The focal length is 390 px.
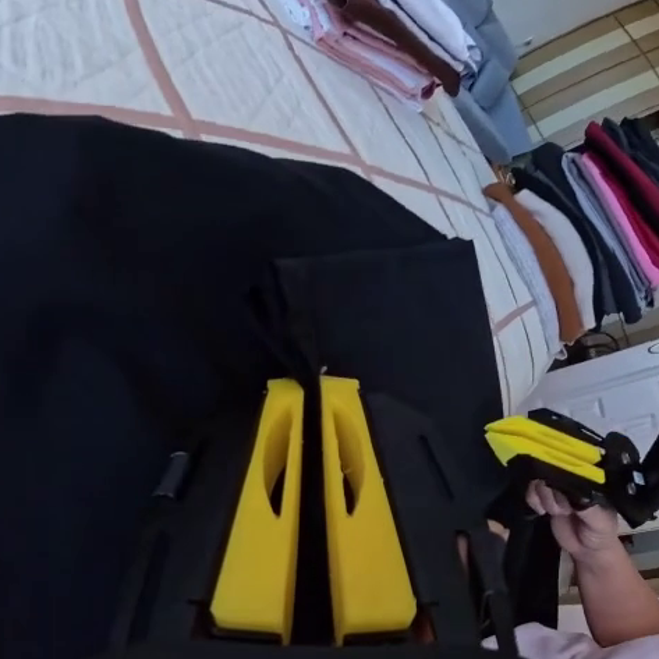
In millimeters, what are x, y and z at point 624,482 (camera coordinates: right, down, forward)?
(232, 108, 238)

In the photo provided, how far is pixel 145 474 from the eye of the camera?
10.6 cm

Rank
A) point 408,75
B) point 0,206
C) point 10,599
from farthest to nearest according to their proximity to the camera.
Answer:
point 408,75
point 0,206
point 10,599

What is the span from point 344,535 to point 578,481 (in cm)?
26.3

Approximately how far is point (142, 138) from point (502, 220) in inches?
30.53

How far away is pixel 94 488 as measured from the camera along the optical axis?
0.09 metres

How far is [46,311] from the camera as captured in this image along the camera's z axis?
0.09 m

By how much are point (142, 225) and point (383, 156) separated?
34.3 centimetres

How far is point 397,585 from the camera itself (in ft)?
0.20

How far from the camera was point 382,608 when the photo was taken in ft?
0.19

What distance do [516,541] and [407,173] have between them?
1.657ft

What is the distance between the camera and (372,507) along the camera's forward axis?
77 millimetres

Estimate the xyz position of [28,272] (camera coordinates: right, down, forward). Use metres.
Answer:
(-0.085, -0.019, 0.091)

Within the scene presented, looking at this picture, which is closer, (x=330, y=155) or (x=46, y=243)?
(x=46, y=243)

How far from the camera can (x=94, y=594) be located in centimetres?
8.0

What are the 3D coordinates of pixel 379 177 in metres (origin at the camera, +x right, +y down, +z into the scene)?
(0.050, -0.150, 0.373)

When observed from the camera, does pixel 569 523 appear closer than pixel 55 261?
No

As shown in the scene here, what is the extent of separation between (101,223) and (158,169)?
0.118 ft

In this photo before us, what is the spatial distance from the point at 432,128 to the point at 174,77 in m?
0.58

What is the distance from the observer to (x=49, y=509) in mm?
80

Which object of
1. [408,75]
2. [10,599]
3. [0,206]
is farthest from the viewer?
[408,75]

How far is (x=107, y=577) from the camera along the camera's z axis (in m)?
0.09
